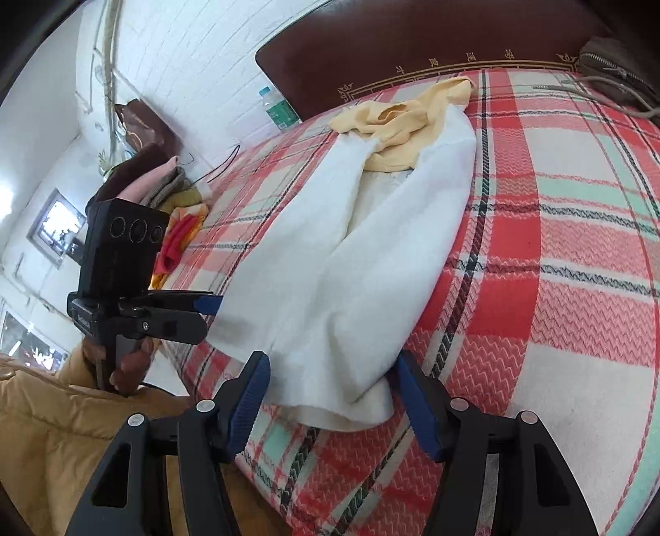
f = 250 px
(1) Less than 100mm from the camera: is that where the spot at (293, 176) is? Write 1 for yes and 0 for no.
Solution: 0
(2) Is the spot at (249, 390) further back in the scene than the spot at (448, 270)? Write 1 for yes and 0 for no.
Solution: 0
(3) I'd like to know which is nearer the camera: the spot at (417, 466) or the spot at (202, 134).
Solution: The spot at (417, 466) is nearer the lens.
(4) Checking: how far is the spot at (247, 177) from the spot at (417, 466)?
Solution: About 579mm apart.
